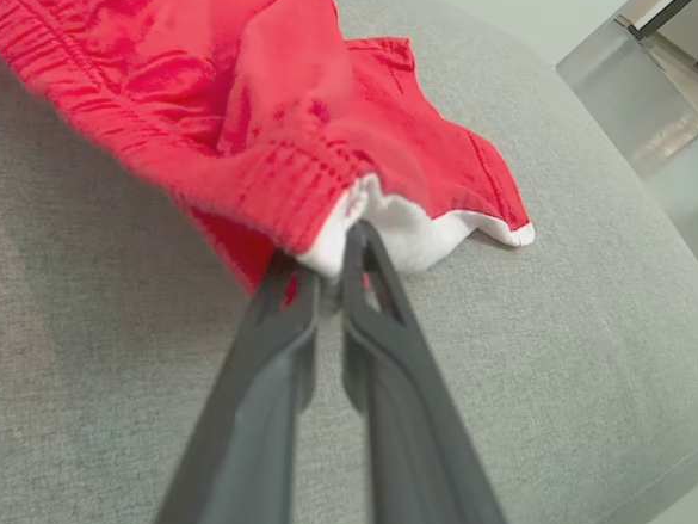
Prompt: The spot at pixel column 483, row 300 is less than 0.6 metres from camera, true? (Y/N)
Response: Y.

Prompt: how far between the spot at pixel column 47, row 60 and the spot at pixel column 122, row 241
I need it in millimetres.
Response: Approximately 62 millimetres.

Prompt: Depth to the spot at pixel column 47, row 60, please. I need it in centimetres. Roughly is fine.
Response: Approximately 17 centimetres.

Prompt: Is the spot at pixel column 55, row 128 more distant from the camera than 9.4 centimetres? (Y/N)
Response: Y.

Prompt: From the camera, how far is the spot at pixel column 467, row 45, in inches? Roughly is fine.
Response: Approximately 21 inches.

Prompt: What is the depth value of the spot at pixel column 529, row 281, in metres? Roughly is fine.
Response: Approximately 0.36 metres.

